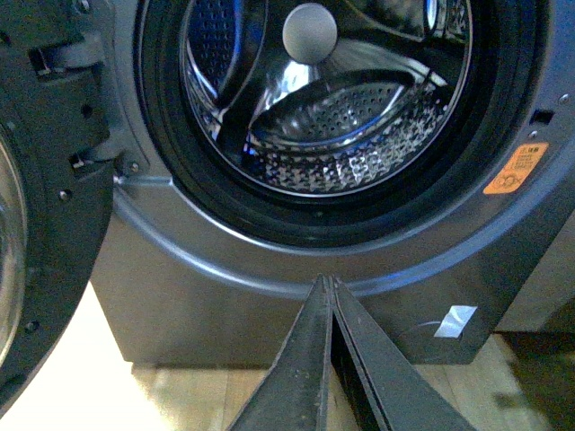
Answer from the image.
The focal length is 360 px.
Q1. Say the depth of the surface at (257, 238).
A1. Approx. 464 millimeters

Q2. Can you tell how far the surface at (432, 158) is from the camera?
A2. Approx. 454 millimeters

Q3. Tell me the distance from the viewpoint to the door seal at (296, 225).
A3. Approx. 467 millimeters

